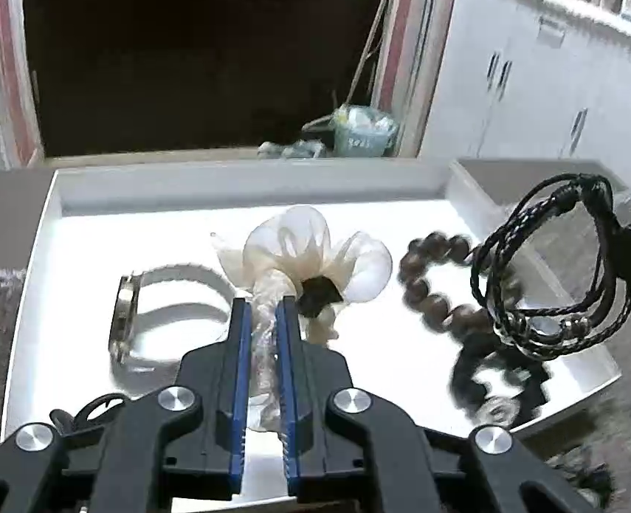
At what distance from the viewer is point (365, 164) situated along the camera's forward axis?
361 millimetres

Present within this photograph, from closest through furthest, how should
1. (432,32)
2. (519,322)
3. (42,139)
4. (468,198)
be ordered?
1. (519,322)
2. (468,198)
3. (432,32)
4. (42,139)

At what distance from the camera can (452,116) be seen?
1535 millimetres

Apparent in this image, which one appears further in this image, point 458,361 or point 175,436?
point 458,361

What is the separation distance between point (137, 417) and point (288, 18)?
5.784 feet

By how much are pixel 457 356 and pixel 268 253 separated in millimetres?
170

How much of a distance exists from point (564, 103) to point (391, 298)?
105.2cm

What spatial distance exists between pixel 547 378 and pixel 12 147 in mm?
1644

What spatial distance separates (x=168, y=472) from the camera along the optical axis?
69mm

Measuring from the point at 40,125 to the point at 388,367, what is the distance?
5.959 feet

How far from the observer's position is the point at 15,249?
0.880 feet

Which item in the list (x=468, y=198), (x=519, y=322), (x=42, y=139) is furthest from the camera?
(x=42, y=139)

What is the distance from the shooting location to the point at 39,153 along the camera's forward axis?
1.561 meters

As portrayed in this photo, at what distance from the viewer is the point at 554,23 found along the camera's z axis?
0.997m

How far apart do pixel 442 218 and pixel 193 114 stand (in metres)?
1.580

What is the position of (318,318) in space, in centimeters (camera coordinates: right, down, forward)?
(0.1, 1.8, 13.3)

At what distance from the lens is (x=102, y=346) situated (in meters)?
0.229

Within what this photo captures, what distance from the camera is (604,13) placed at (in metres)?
0.832

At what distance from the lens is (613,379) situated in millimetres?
227

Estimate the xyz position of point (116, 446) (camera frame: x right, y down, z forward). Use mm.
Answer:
(-32, 33, 67)

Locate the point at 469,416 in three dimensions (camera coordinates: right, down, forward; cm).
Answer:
(8.8, 9.2, 23.9)

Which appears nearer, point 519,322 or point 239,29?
point 519,322

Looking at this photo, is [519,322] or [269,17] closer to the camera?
[519,322]
